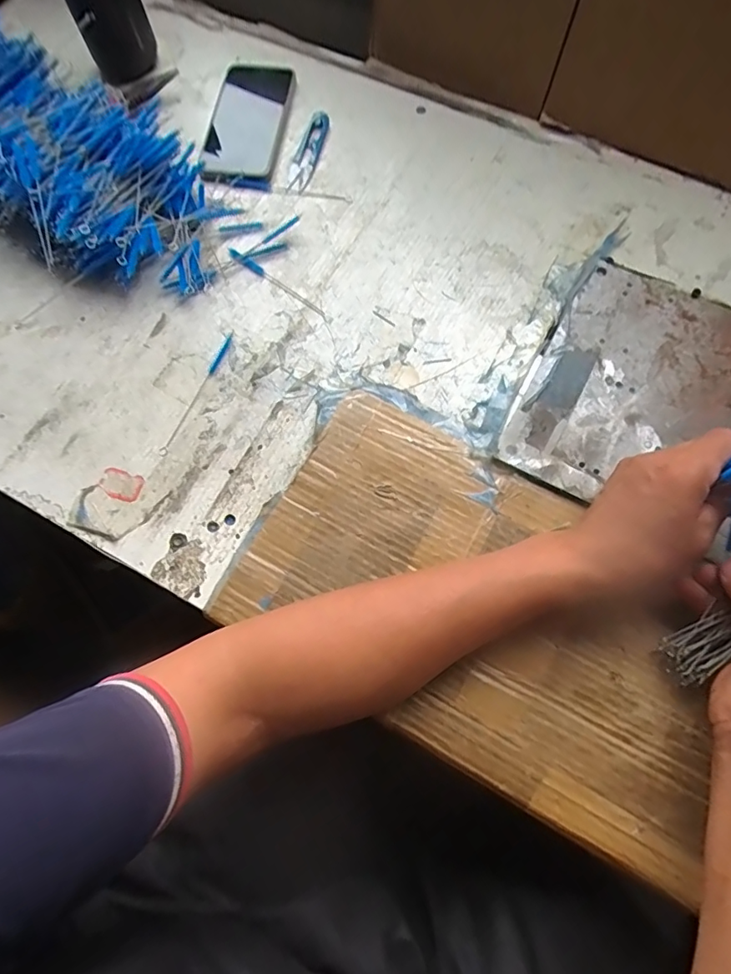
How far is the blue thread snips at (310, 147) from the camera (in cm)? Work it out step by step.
Opposite edges: (323, 112), (293, 191)
Actual size across the line of sight ≈ 8.9 cm
Size in the image = √((323 - 293)² + (191 - 112)²) = 85 px
Focal length ≈ 500 px
Distance from the camera = focal length × actual size / size in the image = 500 × 8.9 / 85 = 52.4 cm
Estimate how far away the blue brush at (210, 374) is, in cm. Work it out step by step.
Opposite edges: (232, 333), (161, 454)
Actual size across the line of sight ≈ 12.2 cm
Size in the image = √((232 - 161)² + (454 - 333)²) = 140 px
Distance from the camera = focal length × actual size / size in the image = 500 × 12.2 / 140 = 43.6 cm
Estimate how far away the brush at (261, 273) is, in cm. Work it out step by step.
Opposite edges: (228, 251), (324, 314)
Actual size across the line of sight ≈ 10.8 cm
Size in the image = √((324 - 228)² + (314 - 251)²) = 115 px
Distance from the camera = focal length × actual size / size in the image = 500 × 10.8 / 115 = 47.0 cm
